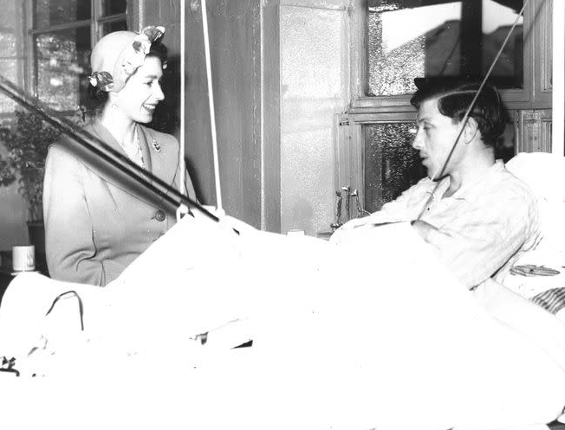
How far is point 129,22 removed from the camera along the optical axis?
419 cm

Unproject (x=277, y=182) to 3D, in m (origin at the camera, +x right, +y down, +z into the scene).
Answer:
(-0.02, -0.13, 3.58)

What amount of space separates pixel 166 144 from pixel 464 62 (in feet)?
4.11

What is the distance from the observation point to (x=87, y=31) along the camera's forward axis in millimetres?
5812

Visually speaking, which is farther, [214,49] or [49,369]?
[214,49]

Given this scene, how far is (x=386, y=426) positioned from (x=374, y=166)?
202cm

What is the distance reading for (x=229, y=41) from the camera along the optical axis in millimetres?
3702

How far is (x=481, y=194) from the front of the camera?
2321 millimetres

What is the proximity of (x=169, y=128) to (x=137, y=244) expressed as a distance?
1445 millimetres

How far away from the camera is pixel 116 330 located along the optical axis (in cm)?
191

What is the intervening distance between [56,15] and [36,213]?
4.51ft

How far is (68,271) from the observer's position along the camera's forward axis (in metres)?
2.54

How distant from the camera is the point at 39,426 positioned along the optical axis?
166cm

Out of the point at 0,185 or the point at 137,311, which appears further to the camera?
the point at 0,185

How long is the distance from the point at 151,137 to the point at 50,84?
349cm

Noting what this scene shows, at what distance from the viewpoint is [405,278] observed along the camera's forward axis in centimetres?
193

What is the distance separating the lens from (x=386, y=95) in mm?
3646

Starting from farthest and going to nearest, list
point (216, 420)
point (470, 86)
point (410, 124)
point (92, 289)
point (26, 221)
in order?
point (26, 221), point (410, 124), point (470, 86), point (92, 289), point (216, 420)

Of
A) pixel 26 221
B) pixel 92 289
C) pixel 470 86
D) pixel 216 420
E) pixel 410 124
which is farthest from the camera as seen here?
pixel 26 221

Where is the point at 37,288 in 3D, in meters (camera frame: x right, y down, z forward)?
(-0.56, 0.17, 2.06)

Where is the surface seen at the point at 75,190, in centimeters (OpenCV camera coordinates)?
(-60, -7, 261)

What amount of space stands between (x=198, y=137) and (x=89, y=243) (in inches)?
54.9

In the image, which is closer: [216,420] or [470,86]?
[216,420]
